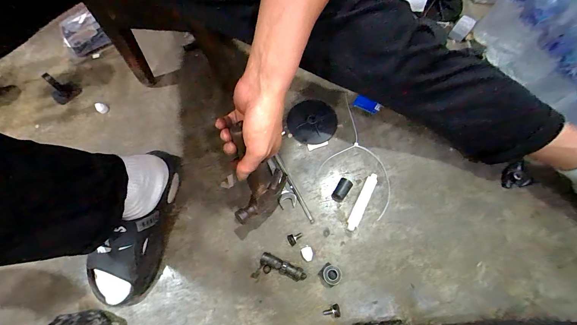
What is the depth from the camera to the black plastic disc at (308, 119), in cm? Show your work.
Edge pixels: (285, 122), (338, 122)
Actual size across the view ≈ 11.3 cm
Apparent size = 338 - 285 = 53 px
Focal length ≈ 270 px
Distance = focal length · actual size / apparent size = 270 · 11.3 / 53 = 57.6 cm
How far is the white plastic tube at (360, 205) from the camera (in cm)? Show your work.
Edge pixels: (374, 173), (349, 231)
Actual size across the view ≈ 12.2 cm
Apparent size = √((374 - 349)² + (231 - 173)²) = 63 px
Distance = focal length · actual size / apparent size = 270 · 12.2 / 63 = 52.3 cm
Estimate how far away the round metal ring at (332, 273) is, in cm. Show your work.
Edge pixels: (331, 264), (331, 286)
Actual size across the view ≈ 3.9 cm
Apparent size = 286 - 264 = 22 px
Distance = focal length · actual size / apparent size = 270 · 3.9 / 22 = 47.9 cm
